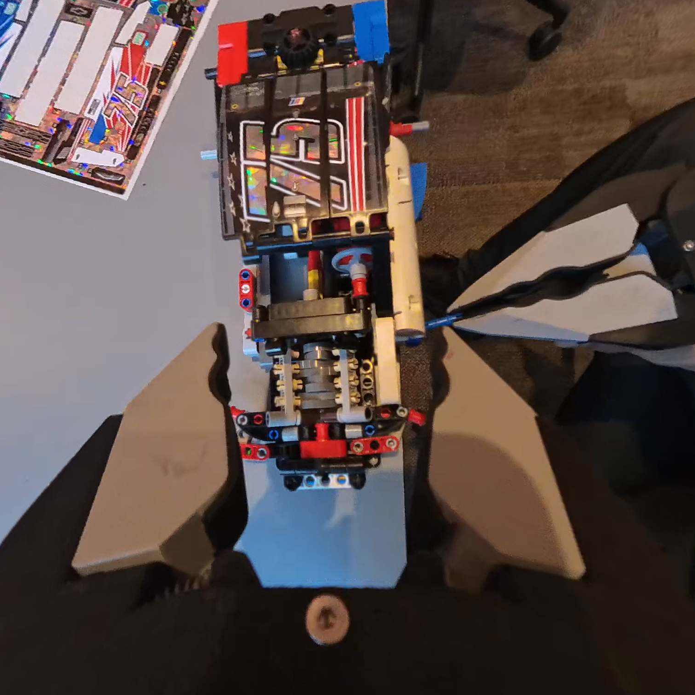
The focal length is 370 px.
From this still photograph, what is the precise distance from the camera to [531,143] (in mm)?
960

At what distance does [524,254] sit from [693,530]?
33.0 cm

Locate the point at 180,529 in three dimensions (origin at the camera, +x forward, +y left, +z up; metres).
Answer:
(0.062, 0.029, -0.032)

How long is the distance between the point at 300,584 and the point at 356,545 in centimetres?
3.7

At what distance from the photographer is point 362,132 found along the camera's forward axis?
0.528ft

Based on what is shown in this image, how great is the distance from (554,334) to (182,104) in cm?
27.4

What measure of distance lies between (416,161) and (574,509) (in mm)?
1041

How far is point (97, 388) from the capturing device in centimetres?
22.2

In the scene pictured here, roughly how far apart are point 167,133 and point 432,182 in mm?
828

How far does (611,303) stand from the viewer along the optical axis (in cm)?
19.0

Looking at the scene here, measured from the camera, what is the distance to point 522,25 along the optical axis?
3.333 feet

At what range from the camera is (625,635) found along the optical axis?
2.06 inches

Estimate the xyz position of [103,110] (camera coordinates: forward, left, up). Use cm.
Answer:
(25.6, 17.1, 16.4)

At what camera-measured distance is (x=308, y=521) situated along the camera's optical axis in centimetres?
20.2

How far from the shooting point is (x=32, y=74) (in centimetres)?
26.5

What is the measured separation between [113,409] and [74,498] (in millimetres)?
179

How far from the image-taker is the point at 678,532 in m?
0.34

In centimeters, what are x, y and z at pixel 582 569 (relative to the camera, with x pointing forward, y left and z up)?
(6.0, -3.7, -3.6)
